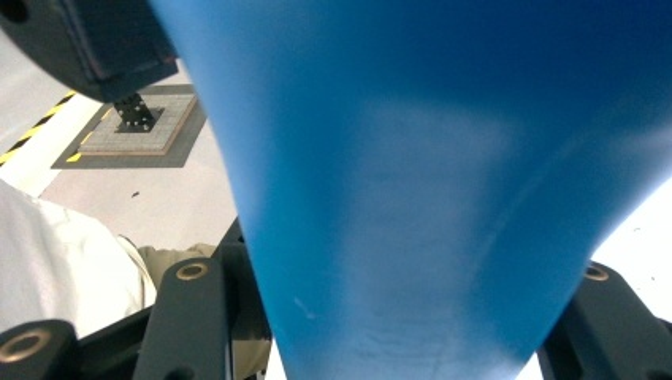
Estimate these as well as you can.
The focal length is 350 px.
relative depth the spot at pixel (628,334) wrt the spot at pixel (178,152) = -150.2 centimeters
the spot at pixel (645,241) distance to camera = 29.2 centimeters
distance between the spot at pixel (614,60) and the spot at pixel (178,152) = 170.4 centimeters
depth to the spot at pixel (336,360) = 7.1 centimeters
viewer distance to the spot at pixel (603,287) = 7.0 centimeters
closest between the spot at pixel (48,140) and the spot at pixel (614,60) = the spot at pixel (614,60)
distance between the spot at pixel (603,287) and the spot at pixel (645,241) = 30.7 centimeters
